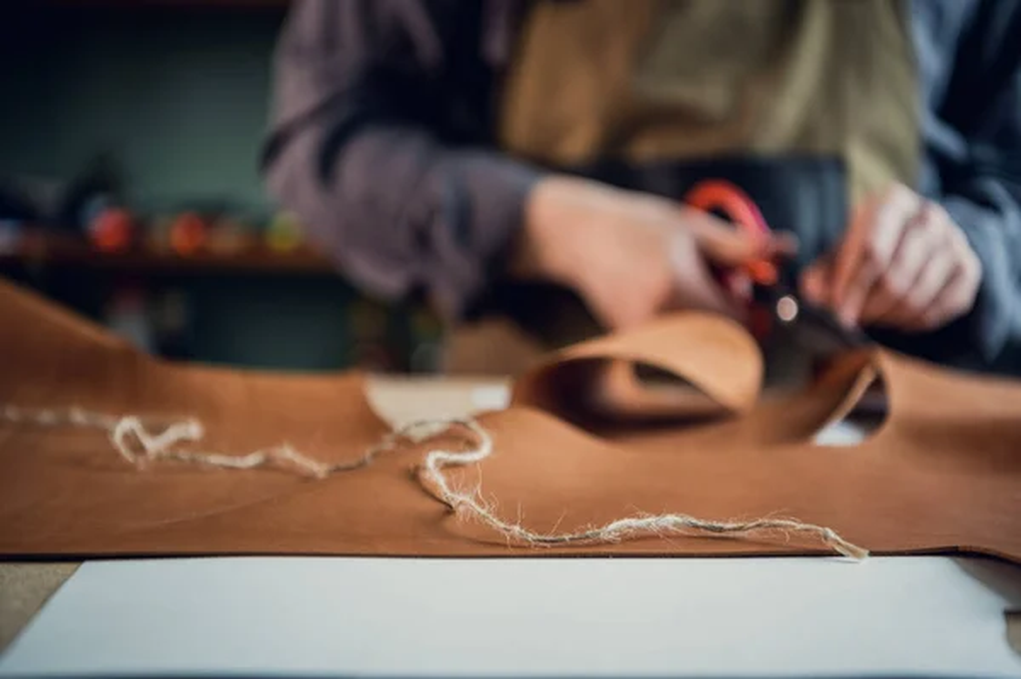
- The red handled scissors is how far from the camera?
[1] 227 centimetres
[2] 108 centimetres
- 2
